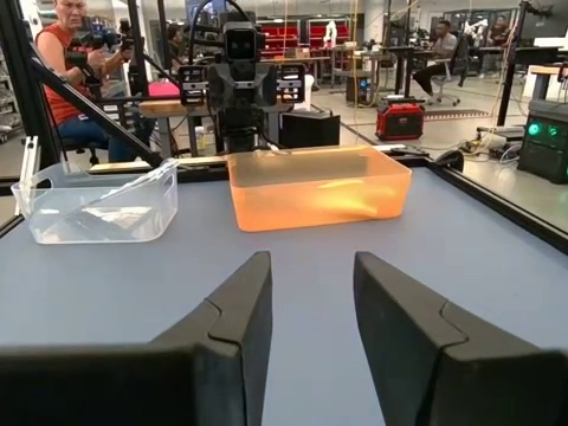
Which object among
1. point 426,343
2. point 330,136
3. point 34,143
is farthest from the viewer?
point 330,136

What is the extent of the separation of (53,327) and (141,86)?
80.79 inches

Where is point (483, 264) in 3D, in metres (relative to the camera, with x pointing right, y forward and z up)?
(0.226, 0.440, -0.058)

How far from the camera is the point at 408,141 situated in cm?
455.7

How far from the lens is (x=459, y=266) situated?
0.436 metres

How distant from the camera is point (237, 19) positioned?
0.641 metres

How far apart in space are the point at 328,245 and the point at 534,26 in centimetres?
420.4

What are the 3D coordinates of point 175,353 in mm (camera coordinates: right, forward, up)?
(-11, 39, -14)

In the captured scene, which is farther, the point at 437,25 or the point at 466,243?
the point at 437,25

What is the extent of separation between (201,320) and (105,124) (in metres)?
0.715

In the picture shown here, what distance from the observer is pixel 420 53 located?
16.097 feet

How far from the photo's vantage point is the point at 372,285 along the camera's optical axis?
8.8 cm

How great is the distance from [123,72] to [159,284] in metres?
2.385

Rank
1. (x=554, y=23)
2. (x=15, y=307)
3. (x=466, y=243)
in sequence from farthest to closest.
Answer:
(x=554, y=23) > (x=466, y=243) > (x=15, y=307)

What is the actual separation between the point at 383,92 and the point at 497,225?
17.222 feet

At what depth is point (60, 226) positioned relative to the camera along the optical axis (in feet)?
1.645

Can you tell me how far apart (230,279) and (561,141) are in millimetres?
3754

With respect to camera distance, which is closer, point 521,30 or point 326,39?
point 521,30

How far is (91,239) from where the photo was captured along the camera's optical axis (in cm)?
50.9

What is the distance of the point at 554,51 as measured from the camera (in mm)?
3536

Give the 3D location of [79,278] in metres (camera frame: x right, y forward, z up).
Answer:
(-0.235, 0.434, -0.075)

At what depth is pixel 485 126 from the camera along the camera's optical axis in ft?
15.314
